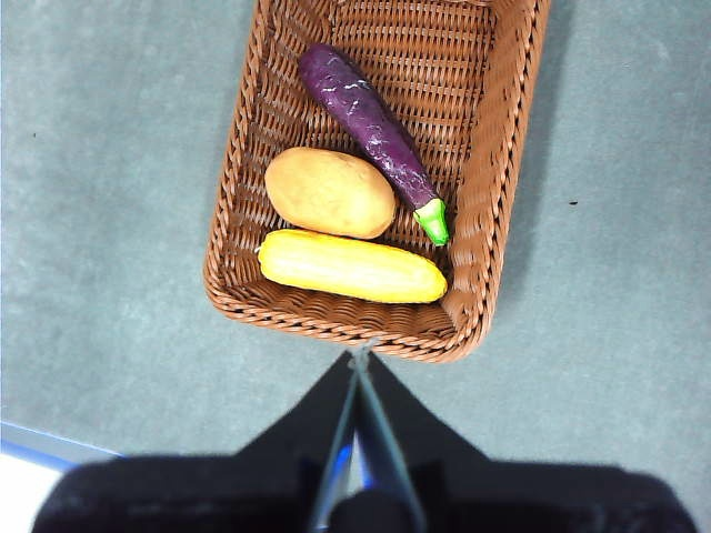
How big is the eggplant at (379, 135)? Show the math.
Actual size ≈ 15.0 cm
Edge pixels: (307, 49), (444, 213)
Size in pixels = sqrt((444 - 307)^2 + (213 - 49)^2) = 214 px
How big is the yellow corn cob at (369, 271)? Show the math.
Actual size ≈ 13.0 cm
Edge pixels: (259, 251), (446, 285)
Size in pixels = sqrt((446 - 259)^2 + (285 - 251)^2) = 190 px
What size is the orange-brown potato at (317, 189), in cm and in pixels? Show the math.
Actual size ≈ 8.7 cm
Edge pixels: (265, 181), (395, 203)
Size in pixels = sqrt((395 - 265)^2 + (203 - 181)^2) = 132 px
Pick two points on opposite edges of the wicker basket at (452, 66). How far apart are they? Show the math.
Actual size ≈ 19.4 cm
Edge pixels: (229, 134), (514, 186)
Size in pixels = sqrt((514 - 229)^2 + (186 - 134)^2) = 290 px
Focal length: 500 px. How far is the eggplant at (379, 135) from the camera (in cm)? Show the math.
Distance = focal length * actual size / size in pixels = 500 * 15.0 / 214 = 35.0 cm
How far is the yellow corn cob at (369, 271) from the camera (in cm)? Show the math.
Distance = focal length * actual size / size in pixels = 500 * 13.0 / 190 = 34.2 cm
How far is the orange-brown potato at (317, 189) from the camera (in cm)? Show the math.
Distance = focal length * actual size / size in pixels = 500 * 8.7 / 132 = 33.0 cm
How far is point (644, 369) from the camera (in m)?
0.342
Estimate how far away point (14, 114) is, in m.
0.456
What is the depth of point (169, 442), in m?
0.401
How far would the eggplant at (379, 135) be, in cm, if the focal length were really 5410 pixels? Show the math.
Distance = focal length * actual size / size in pixels = 5410 * 15.0 / 214 = 379.2 cm
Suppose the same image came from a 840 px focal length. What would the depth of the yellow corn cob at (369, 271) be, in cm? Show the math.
Distance = focal length * actual size / size in pixels = 840 * 13.0 / 190 = 57.5 cm
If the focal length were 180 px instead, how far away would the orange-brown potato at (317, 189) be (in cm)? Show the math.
Distance = focal length * actual size / size in pixels = 180 * 8.7 / 132 = 11.9 cm
